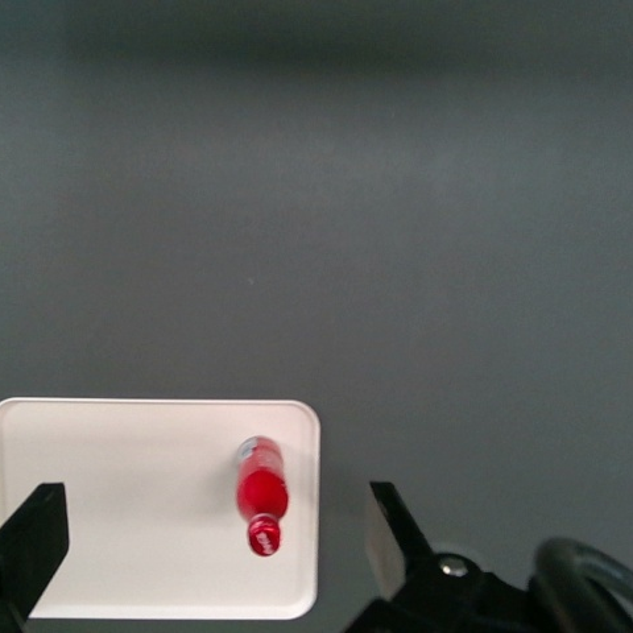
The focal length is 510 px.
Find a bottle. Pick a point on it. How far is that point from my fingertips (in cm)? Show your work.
Where the fingertips would meet: at (211, 491), depth: about 15.5 cm
Bottle: at (261, 488), depth: about 46.5 cm
Forward = object depth - fingertip depth = 46.5 - 15.5 = 31.0 cm
Right of the fingertips: about 2.6 cm
Down from the fingertips: about 10.4 cm
Distance = sqrt(forward^2 + right^2 + down^2) = sqrt(31.0^2 + 2.6^2 + 10.4^2) = 32.8 cm
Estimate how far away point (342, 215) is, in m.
0.574
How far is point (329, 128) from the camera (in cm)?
56.7
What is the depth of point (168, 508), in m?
0.596
